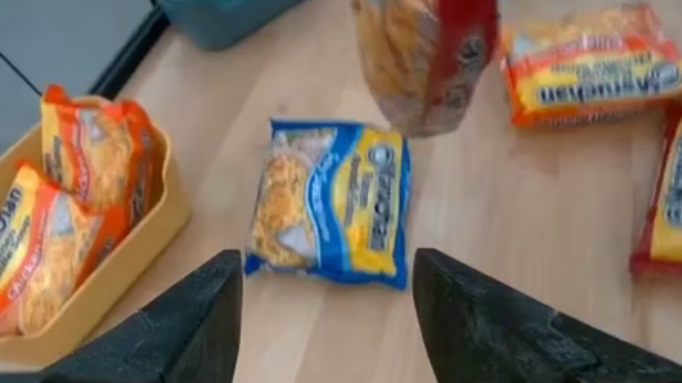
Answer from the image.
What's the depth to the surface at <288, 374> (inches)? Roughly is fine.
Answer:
Maybe 13 inches.
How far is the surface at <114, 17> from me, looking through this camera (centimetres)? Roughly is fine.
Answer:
It's about 228 centimetres away.
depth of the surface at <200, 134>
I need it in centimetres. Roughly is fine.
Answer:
47 centimetres, roughly.
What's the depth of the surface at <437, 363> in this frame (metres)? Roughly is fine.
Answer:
Estimated at 0.10 metres.
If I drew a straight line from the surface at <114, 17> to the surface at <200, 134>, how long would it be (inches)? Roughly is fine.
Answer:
Roughly 87 inches in a straight line.
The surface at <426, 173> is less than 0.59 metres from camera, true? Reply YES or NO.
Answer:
YES
